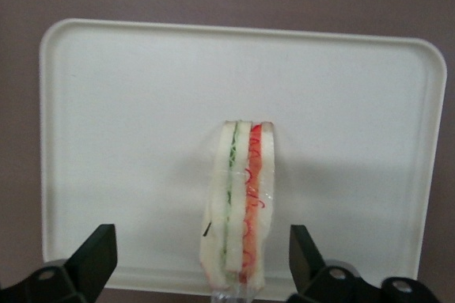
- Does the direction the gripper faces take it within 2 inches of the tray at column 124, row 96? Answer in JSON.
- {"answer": false}
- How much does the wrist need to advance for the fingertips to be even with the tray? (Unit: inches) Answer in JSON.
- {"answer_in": 5.8}
